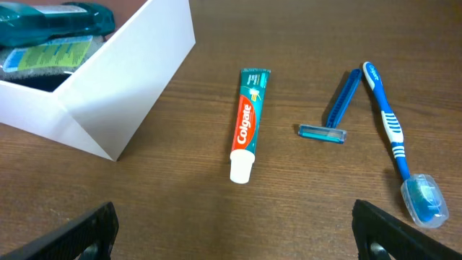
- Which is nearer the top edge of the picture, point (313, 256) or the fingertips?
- the fingertips
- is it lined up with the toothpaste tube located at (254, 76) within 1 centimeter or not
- no
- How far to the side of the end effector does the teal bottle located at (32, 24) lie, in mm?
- left: 196 millimeters
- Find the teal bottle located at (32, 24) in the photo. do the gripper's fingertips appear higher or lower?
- lower
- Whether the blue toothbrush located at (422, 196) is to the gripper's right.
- yes
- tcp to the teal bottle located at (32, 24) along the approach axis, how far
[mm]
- about 180 millimeters
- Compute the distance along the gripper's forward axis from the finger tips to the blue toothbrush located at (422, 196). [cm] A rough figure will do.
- about 7 centimeters
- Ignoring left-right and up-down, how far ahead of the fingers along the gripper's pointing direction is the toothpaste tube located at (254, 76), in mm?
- about 189 millimeters
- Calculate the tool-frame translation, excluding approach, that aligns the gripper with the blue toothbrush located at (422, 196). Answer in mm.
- right: 144 millimeters, down: 46 millimeters
